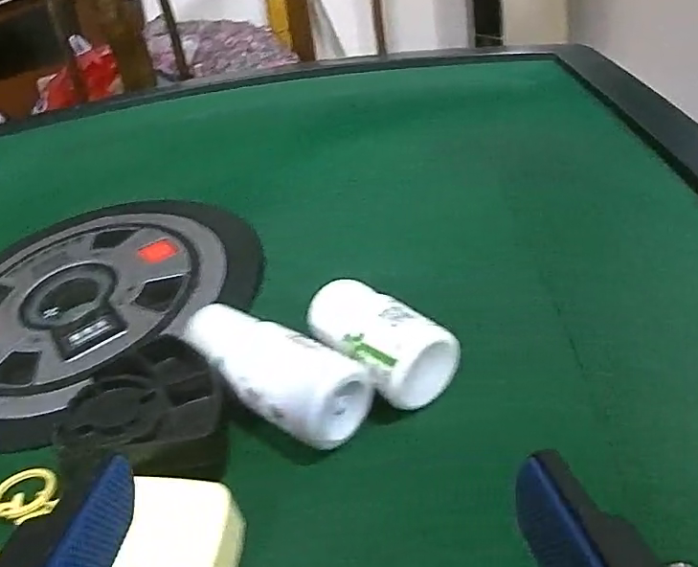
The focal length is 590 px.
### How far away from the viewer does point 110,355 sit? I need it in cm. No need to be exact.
27 centimetres or so.

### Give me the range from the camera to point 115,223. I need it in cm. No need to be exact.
About 39 centimetres from the camera.

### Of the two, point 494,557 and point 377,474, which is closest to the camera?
Point 494,557.

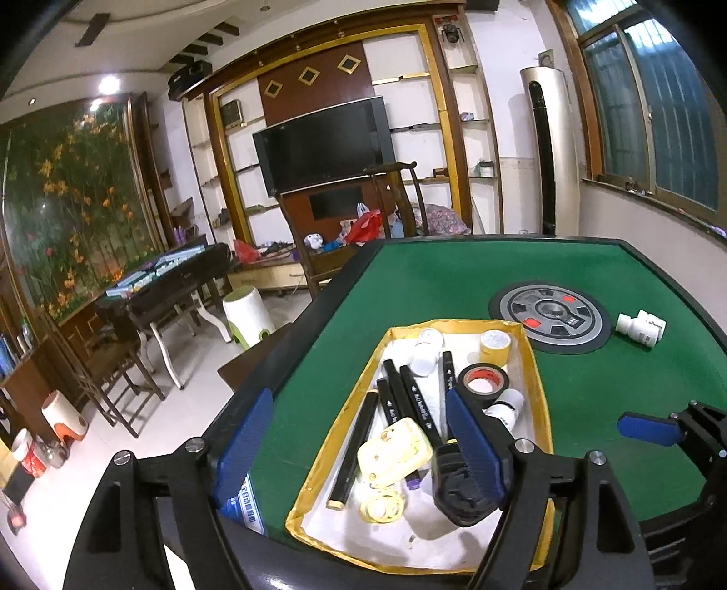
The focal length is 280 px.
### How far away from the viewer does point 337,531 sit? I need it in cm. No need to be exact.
18 centimetres or so.

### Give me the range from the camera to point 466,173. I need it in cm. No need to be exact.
About 195 centimetres from the camera.

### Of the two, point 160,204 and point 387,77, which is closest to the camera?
Point 387,77.

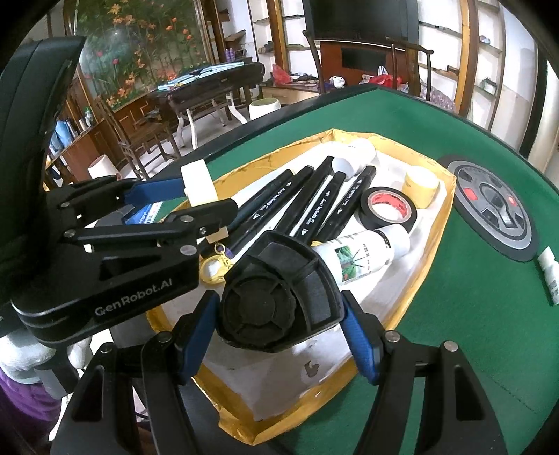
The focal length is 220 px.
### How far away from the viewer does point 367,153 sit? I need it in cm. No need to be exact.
23 centimetres or so.

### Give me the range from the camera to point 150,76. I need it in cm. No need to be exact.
About 183 centimetres from the camera.

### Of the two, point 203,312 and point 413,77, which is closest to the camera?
Point 203,312.

